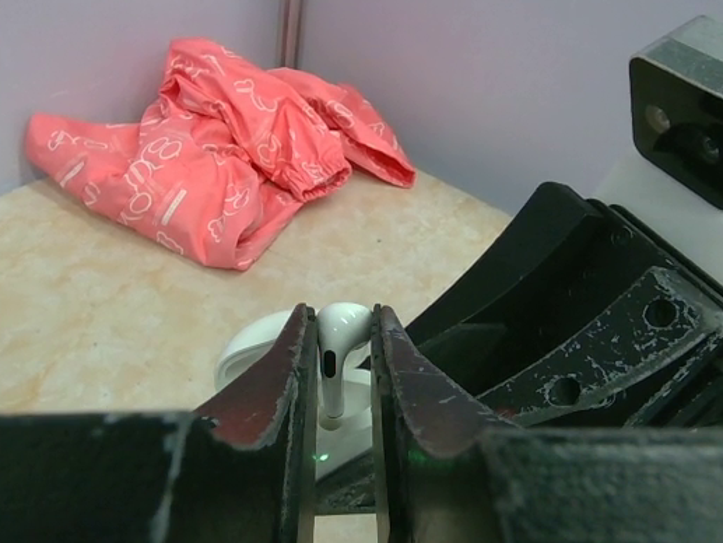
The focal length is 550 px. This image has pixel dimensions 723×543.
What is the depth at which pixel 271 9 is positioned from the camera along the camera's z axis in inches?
31.13

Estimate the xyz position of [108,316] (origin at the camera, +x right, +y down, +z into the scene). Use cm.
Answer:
(-22.9, 4.1, 48.7)

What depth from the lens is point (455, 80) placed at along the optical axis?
2.350 ft

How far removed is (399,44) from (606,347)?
0.674m

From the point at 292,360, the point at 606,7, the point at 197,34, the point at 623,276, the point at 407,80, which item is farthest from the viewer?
the point at 407,80

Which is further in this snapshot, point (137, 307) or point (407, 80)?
point (407, 80)

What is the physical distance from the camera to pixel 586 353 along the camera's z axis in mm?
153

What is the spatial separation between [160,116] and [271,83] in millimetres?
138

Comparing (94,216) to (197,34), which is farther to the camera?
(197,34)

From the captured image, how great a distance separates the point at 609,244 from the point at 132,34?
2.079 ft

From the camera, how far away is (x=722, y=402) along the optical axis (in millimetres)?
152

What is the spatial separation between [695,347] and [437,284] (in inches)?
17.63

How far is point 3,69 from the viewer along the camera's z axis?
0.528 metres

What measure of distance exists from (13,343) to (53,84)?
11.81 inches

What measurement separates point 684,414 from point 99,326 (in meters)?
0.455

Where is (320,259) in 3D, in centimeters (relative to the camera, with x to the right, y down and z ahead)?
(-4.4, -1.3, 58.9)

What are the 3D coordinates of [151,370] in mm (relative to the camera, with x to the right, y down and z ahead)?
(-176, 82, 455)

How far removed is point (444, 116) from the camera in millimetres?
752

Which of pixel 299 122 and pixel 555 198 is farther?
pixel 299 122

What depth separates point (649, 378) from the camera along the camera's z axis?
0.479ft

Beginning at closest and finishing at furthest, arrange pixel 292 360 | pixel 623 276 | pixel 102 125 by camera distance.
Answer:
pixel 292 360
pixel 623 276
pixel 102 125

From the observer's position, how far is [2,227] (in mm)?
543

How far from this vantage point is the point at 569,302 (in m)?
0.181
